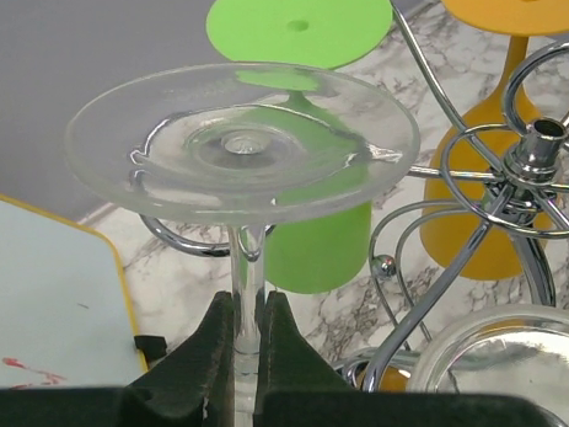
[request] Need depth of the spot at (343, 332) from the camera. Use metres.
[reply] It's about 0.477 metres away.
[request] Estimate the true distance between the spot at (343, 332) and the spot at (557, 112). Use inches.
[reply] Just about 19.5 inches.
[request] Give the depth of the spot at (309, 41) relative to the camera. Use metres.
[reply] 0.190 metres or so.
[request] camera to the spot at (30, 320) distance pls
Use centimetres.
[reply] Roughly 36.0 centimetres from the viewpoint.
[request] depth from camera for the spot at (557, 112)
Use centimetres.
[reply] It's 71.7 centimetres away.
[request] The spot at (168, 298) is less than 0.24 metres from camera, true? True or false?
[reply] False
